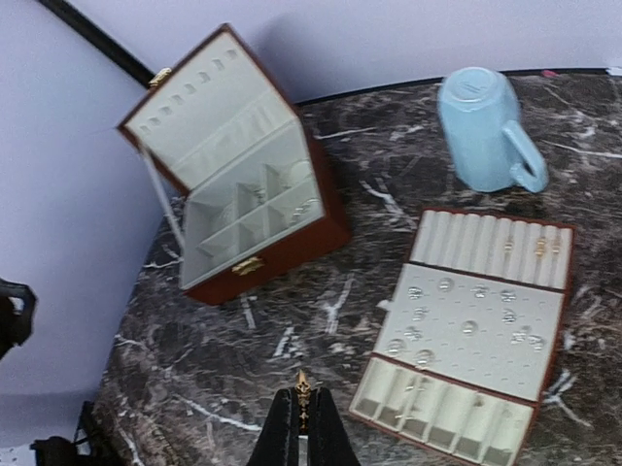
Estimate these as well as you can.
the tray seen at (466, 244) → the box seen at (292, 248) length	18.9 cm.
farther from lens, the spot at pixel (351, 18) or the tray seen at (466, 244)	The spot at pixel (351, 18).
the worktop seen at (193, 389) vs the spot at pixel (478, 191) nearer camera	The spot at pixel (478, 191).
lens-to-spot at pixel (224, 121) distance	45.5 cm.
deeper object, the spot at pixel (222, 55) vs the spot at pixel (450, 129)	The spot at pixel (222, 55).
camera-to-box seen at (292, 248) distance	37.6 cm.
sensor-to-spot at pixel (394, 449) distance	24.7 cm.
